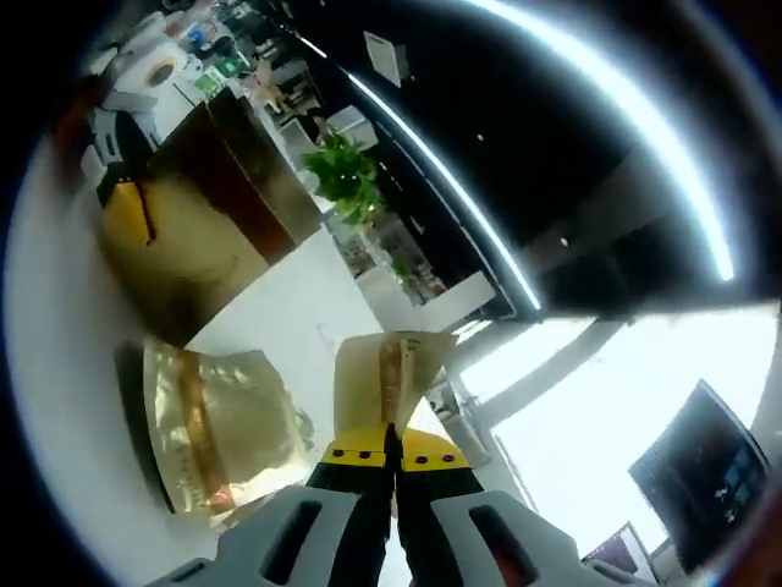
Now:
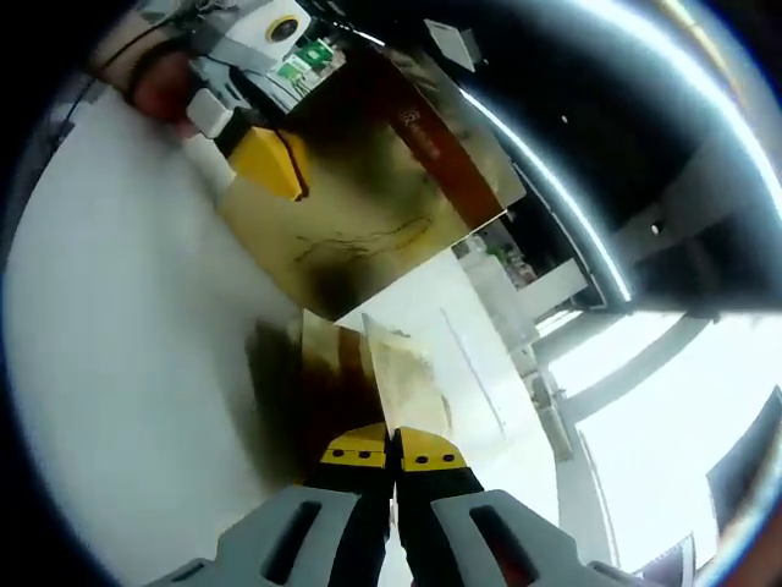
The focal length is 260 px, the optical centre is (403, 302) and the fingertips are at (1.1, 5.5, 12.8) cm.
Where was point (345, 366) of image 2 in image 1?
[183, 387]
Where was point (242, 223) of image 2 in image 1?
[116, 258]
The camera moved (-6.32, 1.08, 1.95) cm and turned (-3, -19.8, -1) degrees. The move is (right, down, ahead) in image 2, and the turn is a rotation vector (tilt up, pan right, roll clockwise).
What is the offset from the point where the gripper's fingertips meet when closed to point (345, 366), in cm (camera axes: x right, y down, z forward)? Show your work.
In image 1: (183, 387)
Lens distortion: too large to triangulate
Depth ≈ 14.7 cm
Right of the camera ≈ -3.4 cm
Down from the camera ≈ 3.8 cm
Offset = (right, down, depth) − fingertips = (-3.4, 3.8, 14.7) − (1.1, 5.5, 12.8) = (-4.5, -1.7, 1.9) cm
Between the fingers? no
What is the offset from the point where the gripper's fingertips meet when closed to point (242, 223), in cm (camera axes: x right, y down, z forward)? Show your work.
In image 1: (116, 258)
Lens distortion: too large to triangulate
Depth ≈ 14.4 cm
Right of the camera ≈ -10.8 cm
Down from the camera ≈ -5.3 cm
Offset = (right, down, depth) − fingertips = (-10.8, -5.3, 14.4) − (1.1, 5.5, 12.8) = (-11.9, -10.8, 1.6) cm
Between the fingers? no
